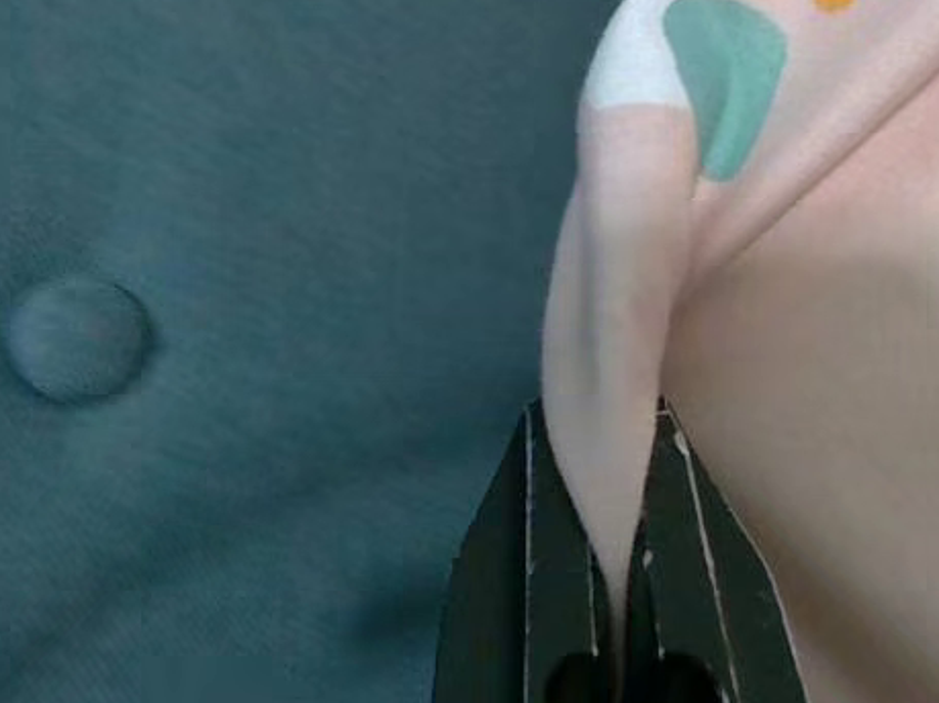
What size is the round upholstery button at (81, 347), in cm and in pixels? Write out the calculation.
Real span ≈ 2.1 cm
Edge pixels: (71, 274), (89, 399)
Apparent span = √((89 − 71)² + (399 − 274)²) = 126 px
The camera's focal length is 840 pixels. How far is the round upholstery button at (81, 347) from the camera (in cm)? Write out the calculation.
Distance from the camera = focal length × real span / apparent span = 840 × 2.1 / 126 = 14.0 cm
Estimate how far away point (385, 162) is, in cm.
17.2
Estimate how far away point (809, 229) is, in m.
0.10
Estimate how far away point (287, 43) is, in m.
0.17
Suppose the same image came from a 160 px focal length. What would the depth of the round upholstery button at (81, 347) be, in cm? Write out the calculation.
Distance from the camera = focal length × real span / apparent span = 160 × 2.1 / 126 = 2.7 cm
